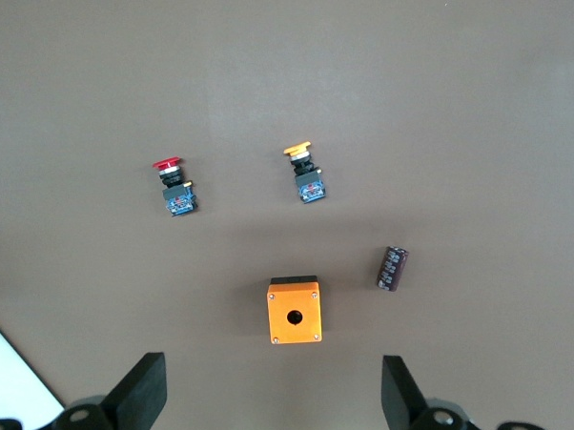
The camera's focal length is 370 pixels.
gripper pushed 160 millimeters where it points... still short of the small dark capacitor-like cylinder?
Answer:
yep
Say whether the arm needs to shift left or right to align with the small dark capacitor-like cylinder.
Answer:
right
